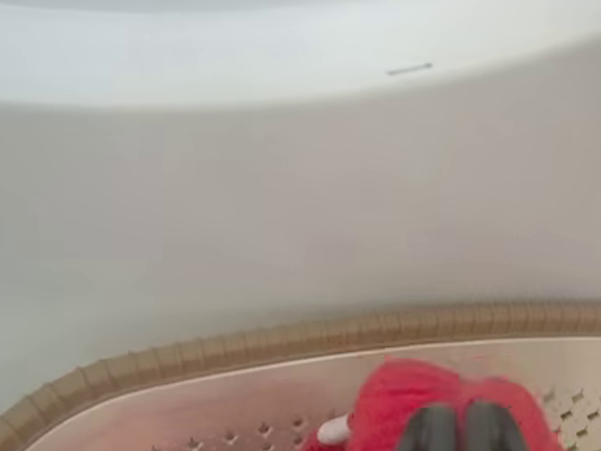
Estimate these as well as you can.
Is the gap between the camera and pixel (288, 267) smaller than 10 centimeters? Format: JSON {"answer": false}
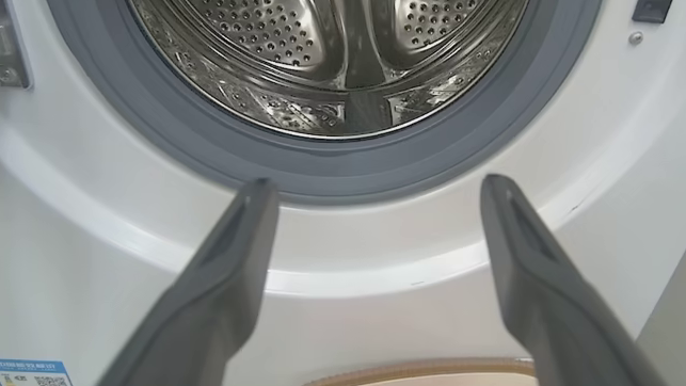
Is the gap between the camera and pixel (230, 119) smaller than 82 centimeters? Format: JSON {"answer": true}
